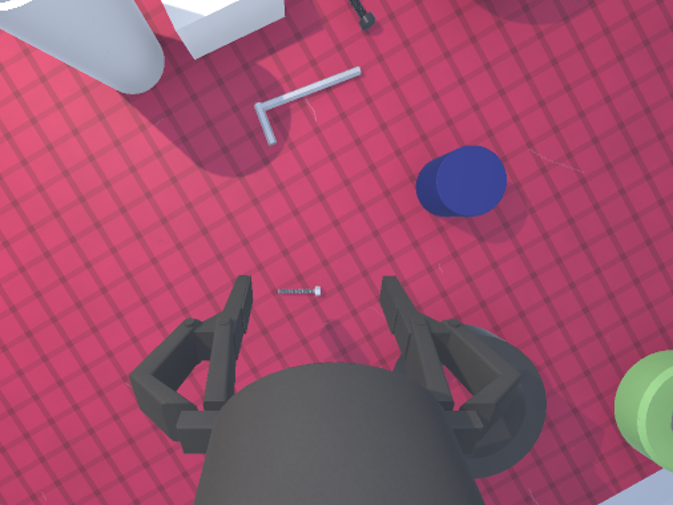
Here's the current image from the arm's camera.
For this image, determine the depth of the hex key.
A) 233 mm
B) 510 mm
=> A
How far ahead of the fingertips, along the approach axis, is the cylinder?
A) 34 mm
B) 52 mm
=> B
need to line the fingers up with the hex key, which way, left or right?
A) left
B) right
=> A
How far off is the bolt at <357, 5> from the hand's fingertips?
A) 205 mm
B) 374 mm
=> A
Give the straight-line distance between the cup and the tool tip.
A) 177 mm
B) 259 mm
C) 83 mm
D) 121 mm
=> A
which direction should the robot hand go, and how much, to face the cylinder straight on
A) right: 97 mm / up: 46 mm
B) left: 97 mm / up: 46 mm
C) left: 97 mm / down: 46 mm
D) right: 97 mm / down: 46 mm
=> A
